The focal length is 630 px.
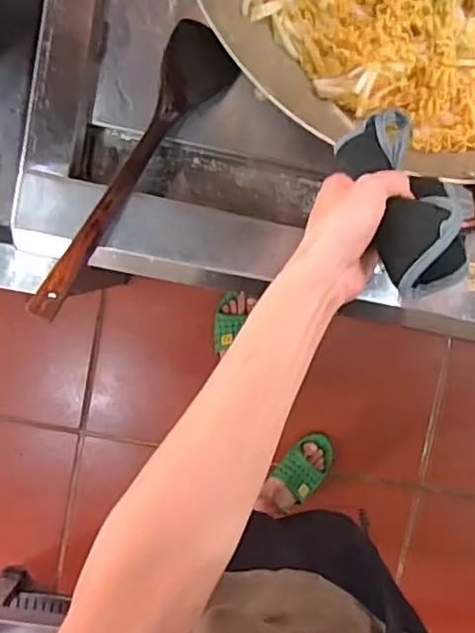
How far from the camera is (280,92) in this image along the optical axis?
0.57m

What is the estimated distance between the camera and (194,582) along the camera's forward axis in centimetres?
38.8

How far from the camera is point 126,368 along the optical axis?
1.51m

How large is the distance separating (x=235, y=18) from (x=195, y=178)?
0.621 feet

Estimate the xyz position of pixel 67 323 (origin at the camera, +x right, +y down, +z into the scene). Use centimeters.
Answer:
(-37.1, 1.8, 143.1)

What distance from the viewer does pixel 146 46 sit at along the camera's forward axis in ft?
2.13

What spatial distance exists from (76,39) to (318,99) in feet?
0.83

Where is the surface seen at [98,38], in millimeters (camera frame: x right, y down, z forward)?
(-138, -283, 655)

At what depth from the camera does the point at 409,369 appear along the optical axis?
1464 mm

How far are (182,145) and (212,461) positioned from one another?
40.2cm

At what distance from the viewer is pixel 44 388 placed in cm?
147.2

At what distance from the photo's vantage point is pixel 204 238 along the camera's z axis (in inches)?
25.49

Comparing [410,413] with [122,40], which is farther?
[410,413]

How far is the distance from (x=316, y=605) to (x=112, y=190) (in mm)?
429

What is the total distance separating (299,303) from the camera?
0.43 metres

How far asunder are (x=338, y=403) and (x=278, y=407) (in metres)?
1.08

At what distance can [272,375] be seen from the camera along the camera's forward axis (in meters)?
0.42

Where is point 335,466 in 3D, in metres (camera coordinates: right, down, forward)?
(0.242, 0.361, 1.487)

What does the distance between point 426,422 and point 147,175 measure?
40.25 inches
